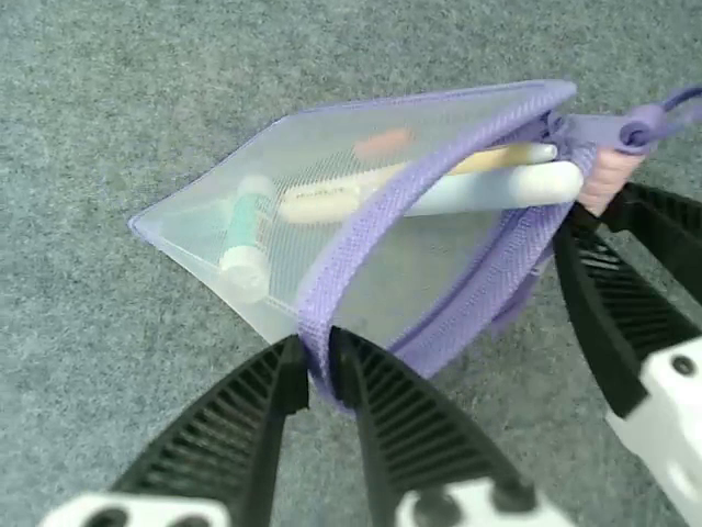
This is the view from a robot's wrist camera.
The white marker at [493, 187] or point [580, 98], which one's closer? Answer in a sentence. Checking point [580, 98] against the white marker at [493, 187], the one with less depth is the white marker at [493, 187].
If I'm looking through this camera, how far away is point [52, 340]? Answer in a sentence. Along the camera's viewing axis, point [52, 340] is 28.3 centimeters out.
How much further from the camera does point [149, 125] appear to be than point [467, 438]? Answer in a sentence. Relative to point [467, 438], point [149, 125] is further back by 22.1 centimeters.
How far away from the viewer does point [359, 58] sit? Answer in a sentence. The range from the camera to point [359, 58] is 33.2 centimeters.
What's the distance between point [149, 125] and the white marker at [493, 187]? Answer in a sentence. The straight-line distance between point [149, 125] and the white marker at [493, 187] is 23.9 centimeters.
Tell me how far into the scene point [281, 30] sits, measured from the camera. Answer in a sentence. The distance between the lens and point [281, 30] is 32.7 centimeters.
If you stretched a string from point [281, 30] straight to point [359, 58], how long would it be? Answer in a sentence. A string stretched from point [281, 30] to point [359, 58] would measure 5.4 centimeters.
